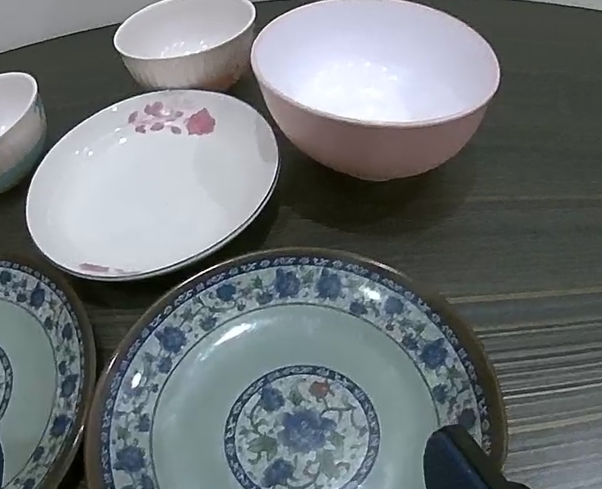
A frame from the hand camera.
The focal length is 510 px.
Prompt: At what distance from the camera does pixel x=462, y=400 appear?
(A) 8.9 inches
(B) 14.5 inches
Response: (A) 8.9 inches

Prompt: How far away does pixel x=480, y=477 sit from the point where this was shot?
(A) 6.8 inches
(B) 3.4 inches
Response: (B) 3.4 inches

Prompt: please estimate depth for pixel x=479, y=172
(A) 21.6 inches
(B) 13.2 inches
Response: (B) 13.2 inches

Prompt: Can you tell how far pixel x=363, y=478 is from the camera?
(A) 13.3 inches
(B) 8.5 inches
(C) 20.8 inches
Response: (B) 8.5 inches

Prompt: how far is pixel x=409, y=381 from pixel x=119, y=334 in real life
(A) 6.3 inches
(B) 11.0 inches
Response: (A) 6.3 inches

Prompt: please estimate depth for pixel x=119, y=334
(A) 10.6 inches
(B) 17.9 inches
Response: (A) 10.6 inches

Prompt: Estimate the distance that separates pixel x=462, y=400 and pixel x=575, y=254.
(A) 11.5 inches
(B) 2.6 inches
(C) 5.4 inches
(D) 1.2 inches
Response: (C) 5.4 inches

